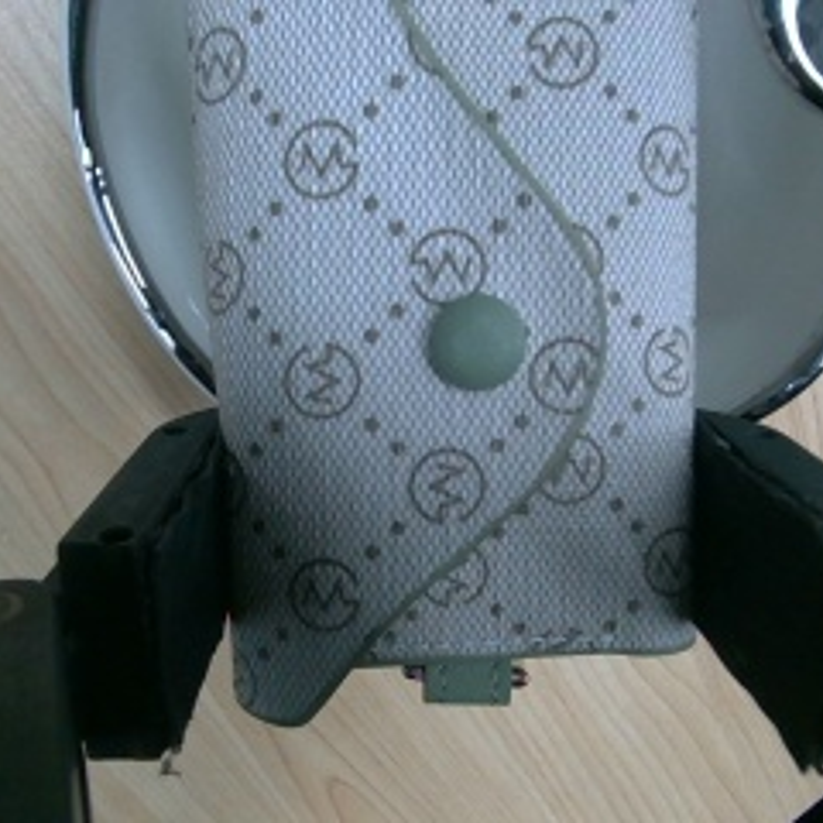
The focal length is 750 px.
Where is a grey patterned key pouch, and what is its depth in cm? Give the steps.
Location: (447, 162)
Edge pixels: (217, 361), (690, 361)
Apparent span = 690 − 217 = 473 px
Real span ≈ 5.3 cm
Distance from the camera = focal length × real span ÷ apparent span = 750 × 5.3 ÷ 473 = 8.4 cm
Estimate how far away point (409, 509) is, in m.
0.084
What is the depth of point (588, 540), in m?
0.085
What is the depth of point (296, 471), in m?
0.083
